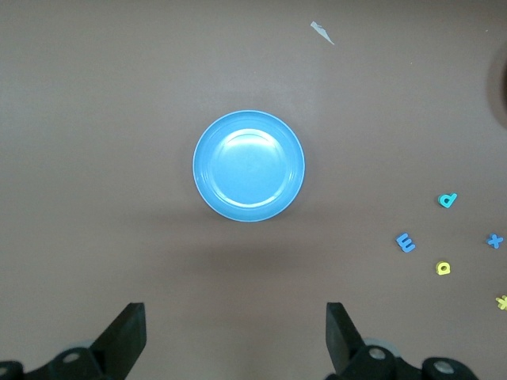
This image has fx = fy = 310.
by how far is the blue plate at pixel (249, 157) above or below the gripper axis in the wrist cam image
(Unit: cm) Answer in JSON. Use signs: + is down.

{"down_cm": -9.2}

